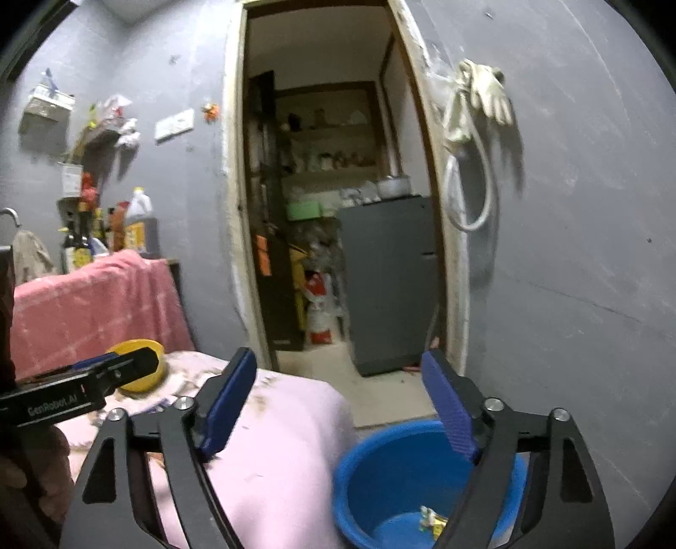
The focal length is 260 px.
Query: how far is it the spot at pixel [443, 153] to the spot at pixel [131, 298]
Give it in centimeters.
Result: 100.3 centimeters
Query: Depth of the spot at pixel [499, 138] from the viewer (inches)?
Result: 22.2 inches
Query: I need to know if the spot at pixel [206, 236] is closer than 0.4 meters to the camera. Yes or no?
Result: no
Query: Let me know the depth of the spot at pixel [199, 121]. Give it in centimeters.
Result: 68.7 centimeters
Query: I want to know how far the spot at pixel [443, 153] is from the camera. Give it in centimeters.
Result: 72.8 centimeters
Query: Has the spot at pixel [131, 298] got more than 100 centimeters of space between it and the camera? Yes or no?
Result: no
